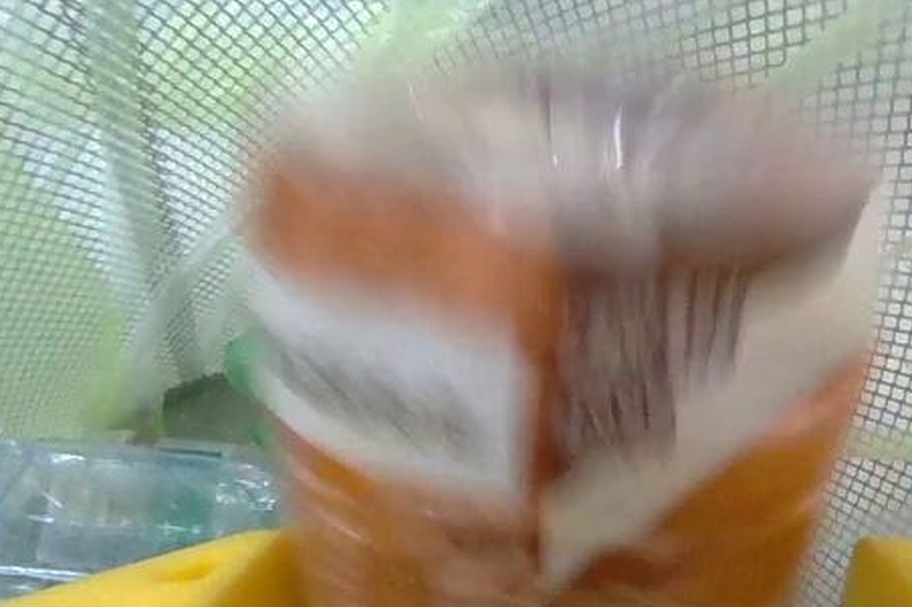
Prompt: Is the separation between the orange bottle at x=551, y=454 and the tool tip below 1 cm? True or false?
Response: False

